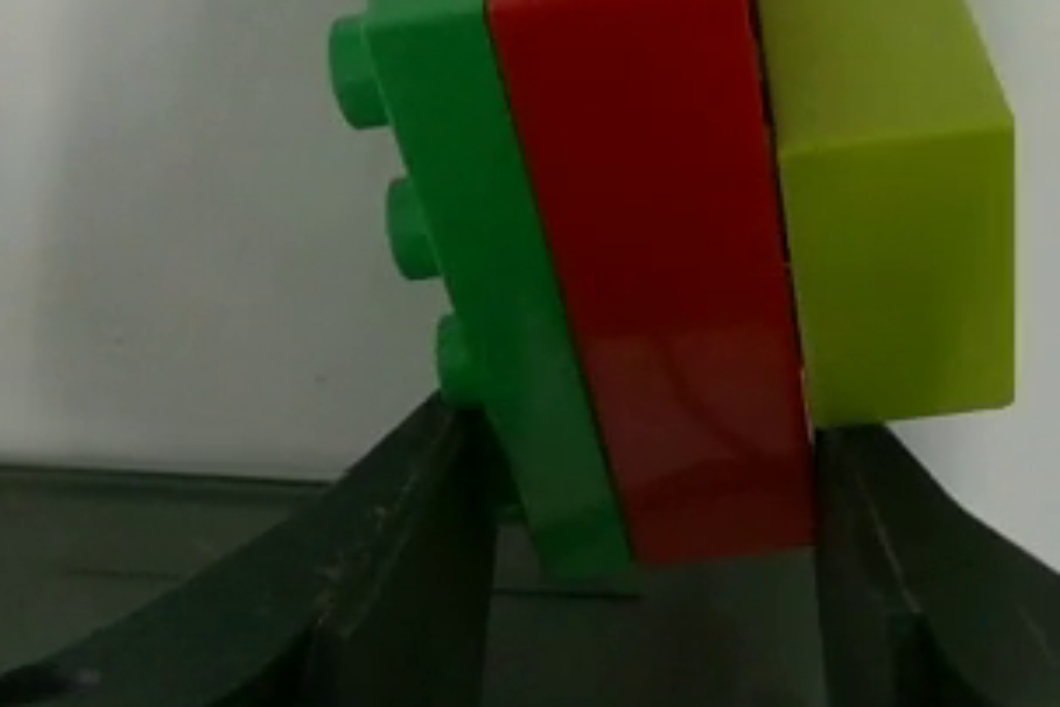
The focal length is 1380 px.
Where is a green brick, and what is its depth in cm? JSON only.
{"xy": [414, 57], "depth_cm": 10.3}
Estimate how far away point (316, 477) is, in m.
0.173
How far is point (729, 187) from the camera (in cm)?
11.2
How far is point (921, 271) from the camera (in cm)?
11.7
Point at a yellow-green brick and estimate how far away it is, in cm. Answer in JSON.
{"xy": [897, 134], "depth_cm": 10.9}
